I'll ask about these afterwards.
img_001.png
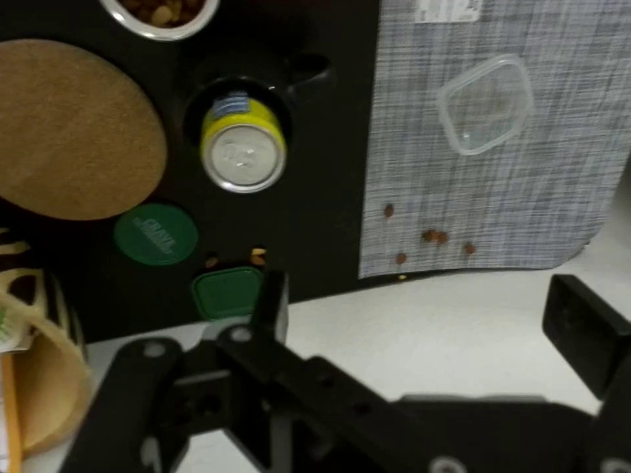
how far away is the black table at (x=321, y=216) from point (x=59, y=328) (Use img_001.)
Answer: 298mm
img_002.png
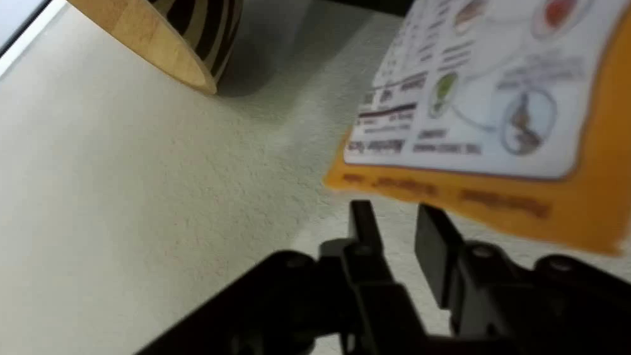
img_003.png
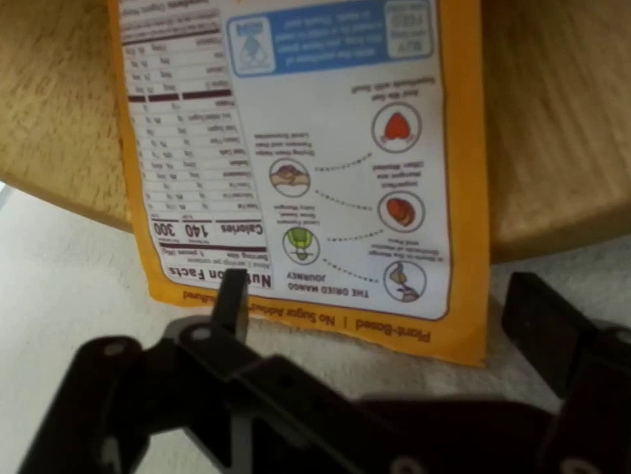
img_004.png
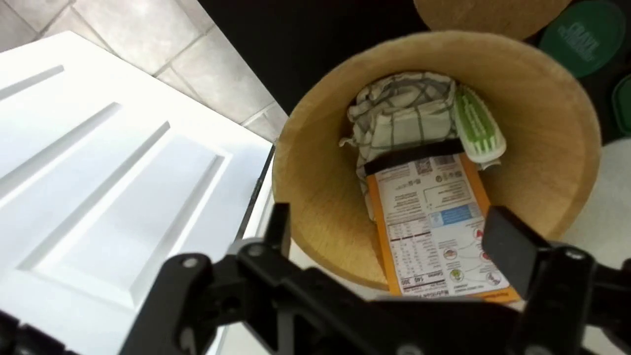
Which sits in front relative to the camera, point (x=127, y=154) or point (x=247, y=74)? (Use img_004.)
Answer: point (x=127, y=154)
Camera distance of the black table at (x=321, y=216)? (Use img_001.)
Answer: 578mm
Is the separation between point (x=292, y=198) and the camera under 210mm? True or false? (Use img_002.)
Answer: false
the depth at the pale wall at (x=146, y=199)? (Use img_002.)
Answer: 468mm
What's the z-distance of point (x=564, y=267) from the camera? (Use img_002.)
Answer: 119mm
